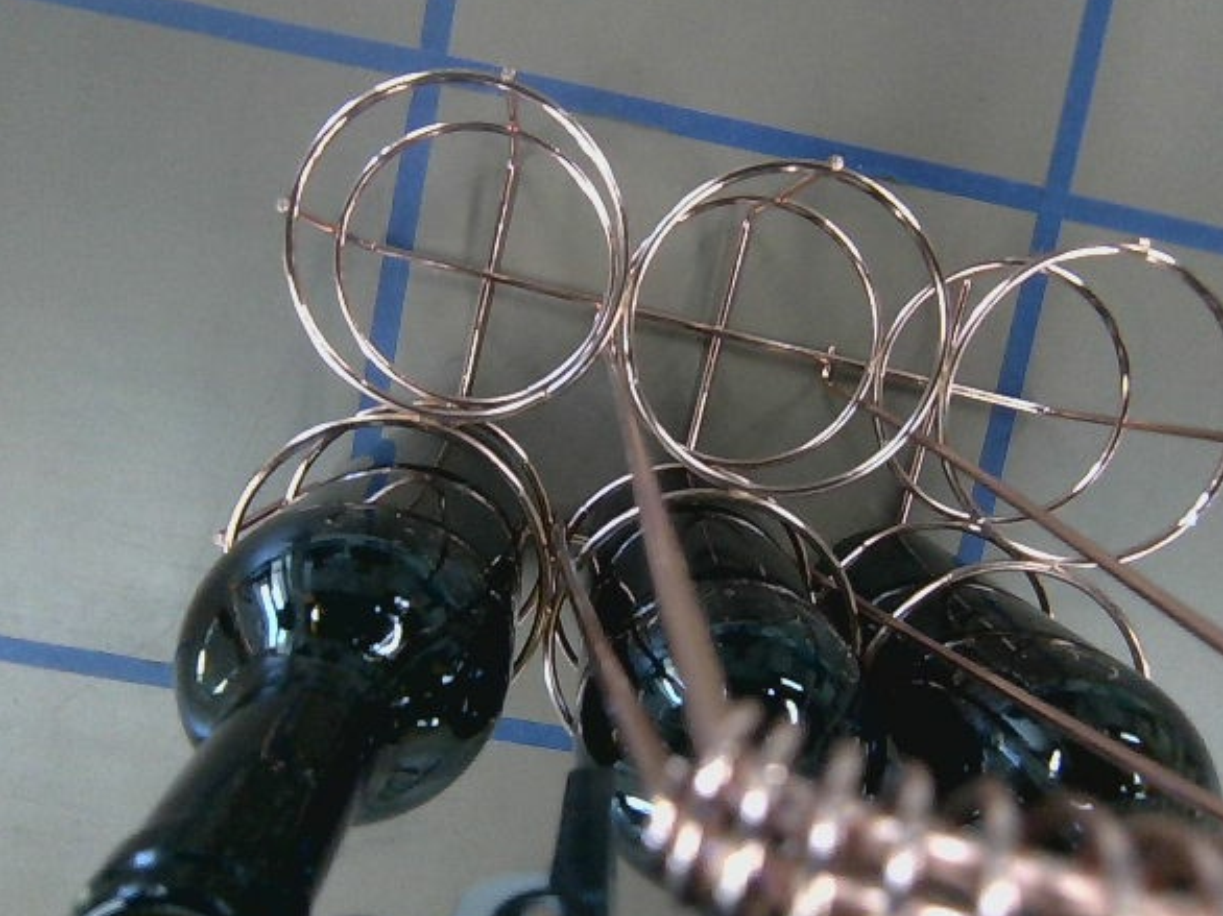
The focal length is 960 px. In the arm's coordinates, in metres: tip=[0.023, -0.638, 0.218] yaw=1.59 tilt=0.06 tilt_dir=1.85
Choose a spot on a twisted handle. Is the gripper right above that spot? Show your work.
Twisted handle: pixel (900, 858)
Spot straight below the gripper: (703, 819)
Error right in the image ≈ 0.024 m
Error up in the image ≈ 0.007 m (measured parallel to the ground, though from here the point appears below the landing spot)
Image right, in the arm's axes = (cos(yaw), sin(yaw)) = (cos(1.59), sin(1.59)) = (-0.019, 1.000)
Image up, in the arm's axes = (-sin(yaw), cos(yaw)) = (-1.000, -0.019)
Move = error right · image right + error up · image up = 0.024 · (-0.019, 1.000) + 0.007 · (-1.000, -0.019) = (-0.007, 0.024) m
Goal = tip + move = (0.023, -0.638) + (-0.007, 0.024) = (0.016, -0.614) m
Length of the move = √((-0.007)² + 0.024²) = 0.025 m
Lined up (within 0.02 m)? 0.025 ≥ 0.02, so no
